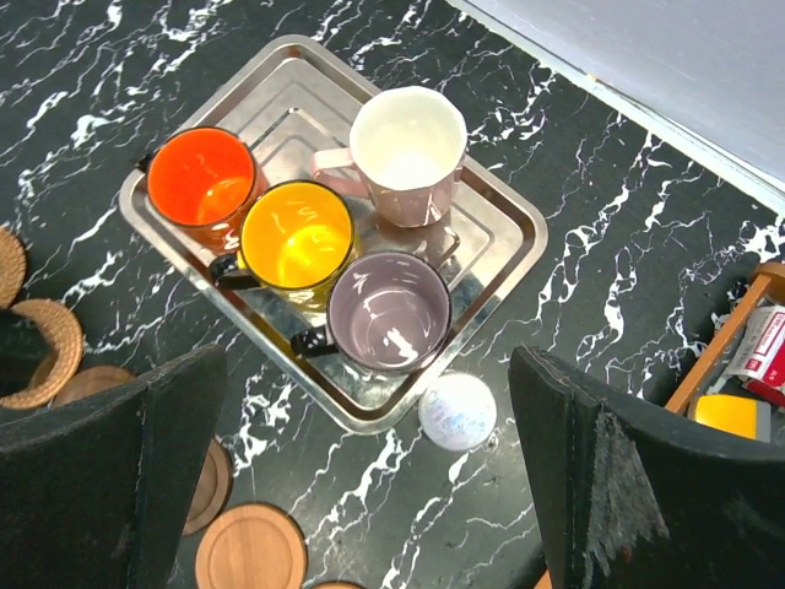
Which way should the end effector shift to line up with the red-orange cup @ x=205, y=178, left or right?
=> The red-orange cup @ x=205, y=178 is positioned to the gripper's left.
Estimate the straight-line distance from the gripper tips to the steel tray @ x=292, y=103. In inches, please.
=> The gap from the gripper tips to the steel tray @ x=292, y=103 is around 16.1 inches.
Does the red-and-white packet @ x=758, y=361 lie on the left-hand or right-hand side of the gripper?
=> Relative to the end effector, the red-and-white packet @ x=758, y=361 falls on the right.
